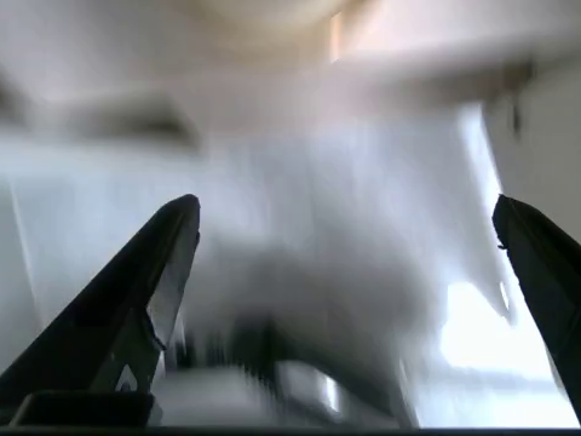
what is distance of pixel <333, 372> to the camera
A rough figure will do.

68 centimetres

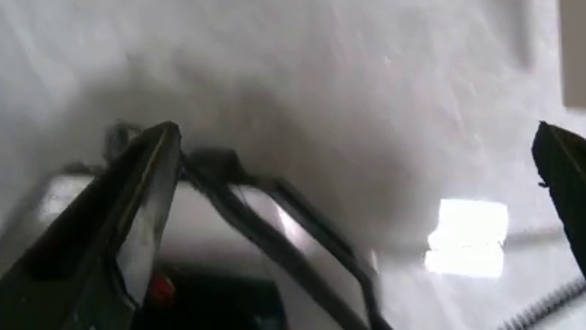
what is distance of pixel <277, 140> to the camera
A rough figure will do.

72 centimetres

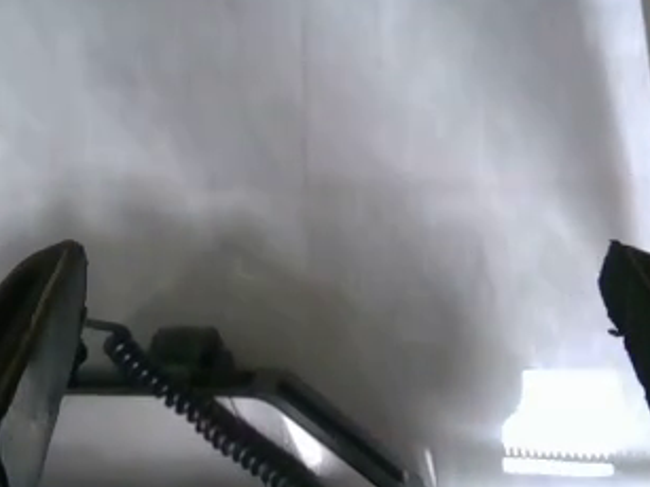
what is distance of pixel <20, 28> to the camera
A rough figure will do.

71 centimetres

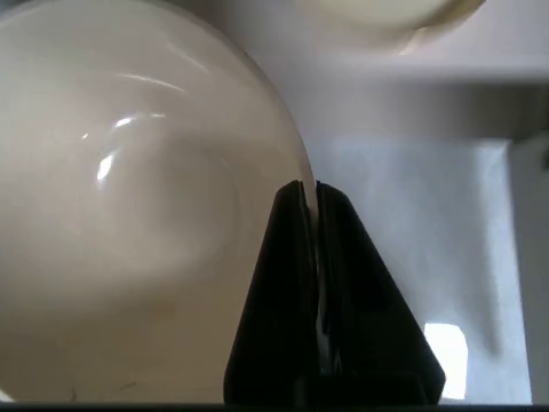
what is distance of pixel <542, 279> to the camera
A rough figure will do.

43 centimetres

